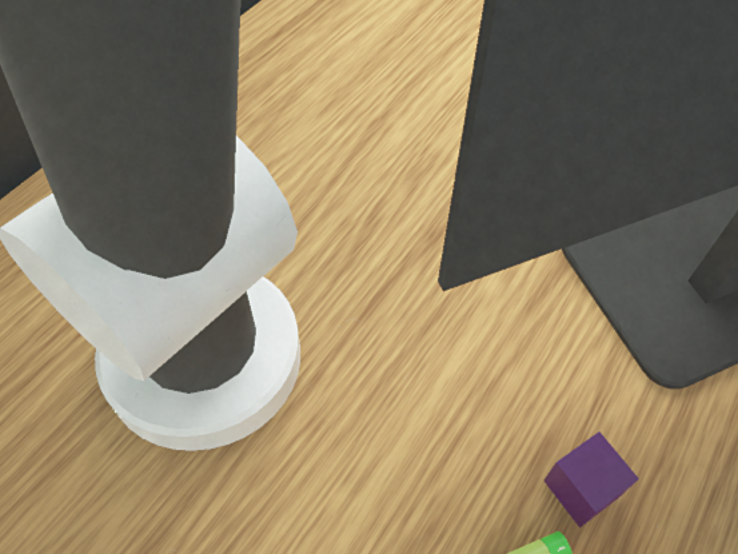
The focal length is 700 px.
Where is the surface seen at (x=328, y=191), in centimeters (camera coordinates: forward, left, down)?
(64.3, 3.6, -7.8)

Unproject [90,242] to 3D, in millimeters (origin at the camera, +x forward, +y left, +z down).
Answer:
(343, 131, -16)

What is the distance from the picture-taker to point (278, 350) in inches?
20.24

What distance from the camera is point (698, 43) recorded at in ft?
1.05

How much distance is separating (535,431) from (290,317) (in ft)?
0.67

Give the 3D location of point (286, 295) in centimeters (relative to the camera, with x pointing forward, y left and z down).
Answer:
(58.1, 6.7, 1.5)

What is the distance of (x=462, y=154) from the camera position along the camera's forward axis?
1.068 ft

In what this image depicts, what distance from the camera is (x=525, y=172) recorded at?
35.0 centimetres

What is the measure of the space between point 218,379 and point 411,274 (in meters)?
0.19

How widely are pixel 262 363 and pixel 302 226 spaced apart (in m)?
0.16

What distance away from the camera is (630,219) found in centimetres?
44.3

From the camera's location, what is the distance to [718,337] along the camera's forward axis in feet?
1.80

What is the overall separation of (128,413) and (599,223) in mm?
335

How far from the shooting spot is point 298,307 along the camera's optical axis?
57.5cm

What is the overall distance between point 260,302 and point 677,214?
0.38m

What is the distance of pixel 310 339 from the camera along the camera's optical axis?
1.833 ft

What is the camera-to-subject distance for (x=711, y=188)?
0.46 metres
